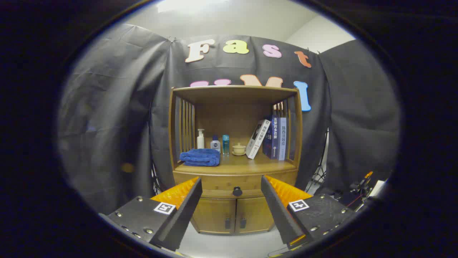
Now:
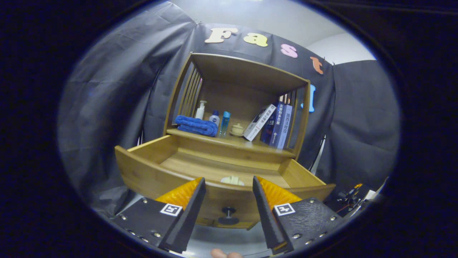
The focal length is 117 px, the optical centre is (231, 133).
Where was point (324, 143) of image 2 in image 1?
[328, 136]
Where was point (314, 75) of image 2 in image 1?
[303, 70]
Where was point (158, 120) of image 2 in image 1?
[164, 152]
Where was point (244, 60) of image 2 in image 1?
[226, 86]
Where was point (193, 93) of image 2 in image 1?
[188, 123]
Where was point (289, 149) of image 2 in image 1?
[290, 161]
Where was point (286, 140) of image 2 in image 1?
[286, 151]
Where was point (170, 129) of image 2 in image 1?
[177, 167]
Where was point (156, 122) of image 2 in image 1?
[163, 154]
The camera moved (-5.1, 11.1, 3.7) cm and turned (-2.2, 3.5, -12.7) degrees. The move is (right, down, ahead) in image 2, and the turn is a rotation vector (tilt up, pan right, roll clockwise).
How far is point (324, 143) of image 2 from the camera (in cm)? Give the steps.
Match in image 1: (328, 136)
Lens distortion: too large to triangulate
Depth by eye ~ 97.2 cm
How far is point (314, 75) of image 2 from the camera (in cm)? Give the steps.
Match in image 1: (303, 70)
Lens distortion: too large to triangulate
Depth by eye ~ 85.1 cm
